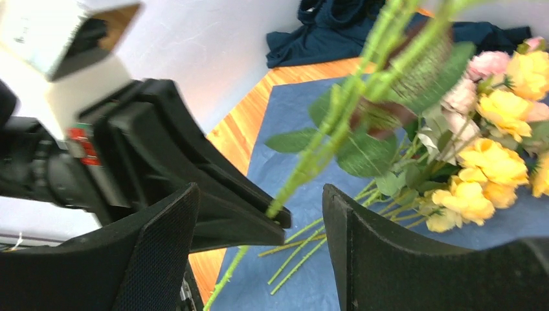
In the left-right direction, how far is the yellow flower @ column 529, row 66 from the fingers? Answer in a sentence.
Relative to the jaws, the side-to-side position of the yellow flower @ column 529, row 66 is 28.8 centimetres to the right.
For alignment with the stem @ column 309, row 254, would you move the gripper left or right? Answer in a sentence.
Relative to the end effector, the stem @ column 309, row 254 falls on the right.
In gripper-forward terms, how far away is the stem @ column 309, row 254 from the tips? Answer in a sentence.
Ignoring sideways offset, the stem @ column 309, row 254 is ahead of the fingertips along the approach axis by 9.4 centimetres.
